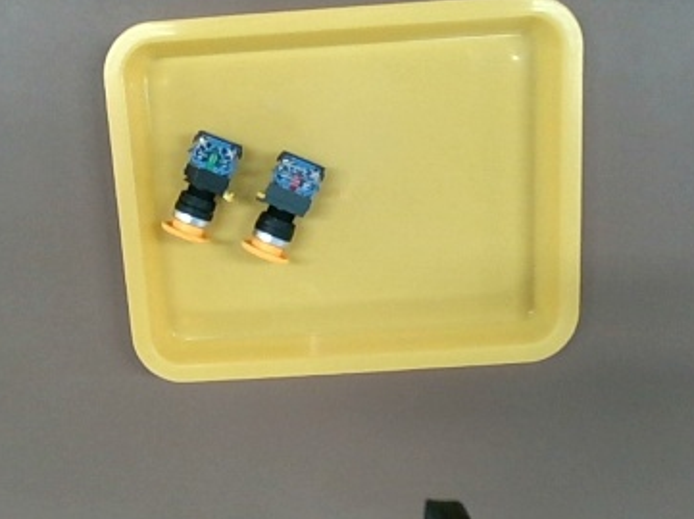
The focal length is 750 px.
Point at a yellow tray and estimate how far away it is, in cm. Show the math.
Position in the image: (437, 108)
Edge pixels: (117, 207), (580, 174)
Size in the image = sqrt((580 - 117)^2 + (207 - 174)^2) = 464 px
Physical size ≈ 33.4 cm
Distance from the camera = focal length * physical size / size in the image = 750 * 33.4 / 464 = 54.0 cm
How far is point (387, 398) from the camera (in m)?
0.595
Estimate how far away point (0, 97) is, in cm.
55.5
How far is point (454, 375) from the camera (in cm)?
58.9
